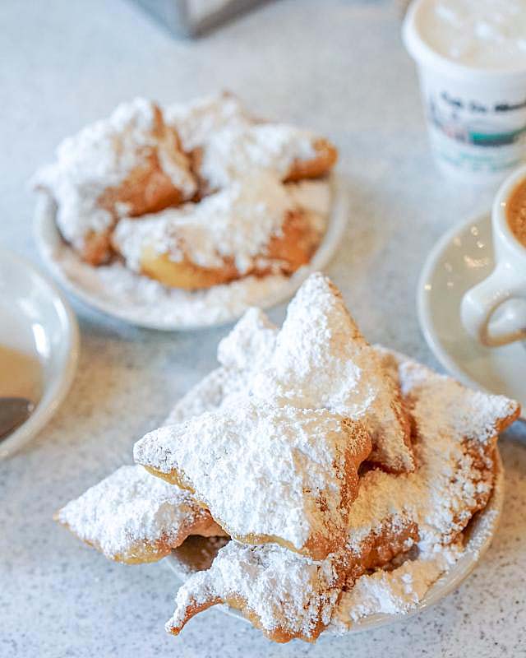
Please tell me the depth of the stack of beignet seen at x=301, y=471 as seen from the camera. roughly 0.46 metres
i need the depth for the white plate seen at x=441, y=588 roughly 0.49 metres
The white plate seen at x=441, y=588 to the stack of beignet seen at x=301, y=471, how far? roughly 0.08 metres
